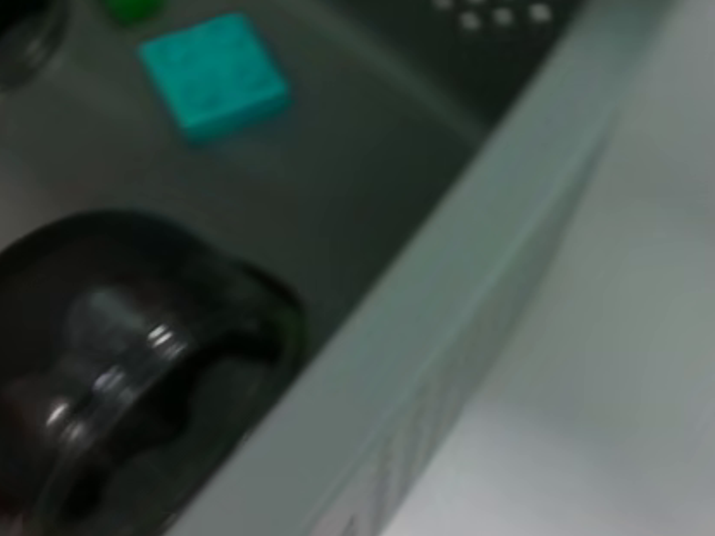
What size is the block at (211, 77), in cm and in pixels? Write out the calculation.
Actual span ≈ 3.2 cm
Edge pixels: (166, 100), (266, 50)
Apparent span = sqrt((266 - 166)^2 + (100 - 50)^2) = 112 px
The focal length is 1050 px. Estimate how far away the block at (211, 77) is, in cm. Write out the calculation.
Distance = focal length * actual span / apparent span = 1050 * 3.2 / 112 = 30.0 cm
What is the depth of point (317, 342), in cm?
27.1
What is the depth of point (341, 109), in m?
0.30
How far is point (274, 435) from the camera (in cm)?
10.5
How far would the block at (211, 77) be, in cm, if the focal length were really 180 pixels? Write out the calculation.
Distance = focal length * actual span / apparent span = 180 * 3.2 / 112 = 5.1 cm
